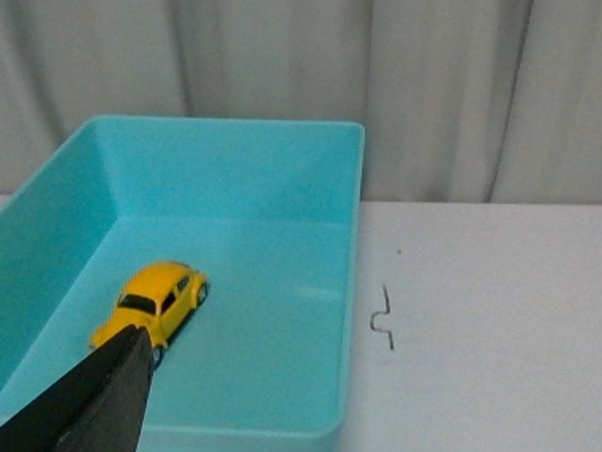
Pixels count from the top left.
Prompt: How far back from the lens is the turquoise bin at pixel (310, 285)?
Options: 271 mm | 508 mm
Response: 508 mm

Prompt: Let me know the depth of the spot at pixel (190, 403).
Options: 414 mm | 829 mm | 207 mm | 103 mm
Response: 414 mm

Prompt: I want to know how far the yellow beetle toy at pixel (154, 304) is from the camera.
Options: 425 mm | 761 mm
Response: 425 mm

Prompt: Tell me the distance from the viewpoint to the spot at pixel (563, 192).
Options: 838 mm | 544 mm | 1290 mm
Response: 544 mm

